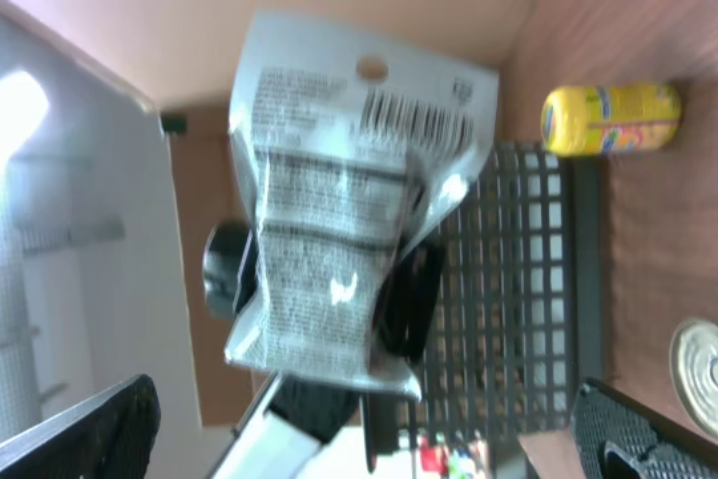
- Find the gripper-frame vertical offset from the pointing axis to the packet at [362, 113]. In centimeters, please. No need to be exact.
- up: 5 cm
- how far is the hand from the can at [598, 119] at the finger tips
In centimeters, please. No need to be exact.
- 33 cm
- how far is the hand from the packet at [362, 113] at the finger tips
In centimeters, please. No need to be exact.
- 7 cm
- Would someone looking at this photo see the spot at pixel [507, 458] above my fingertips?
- no
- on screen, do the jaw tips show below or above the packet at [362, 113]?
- below
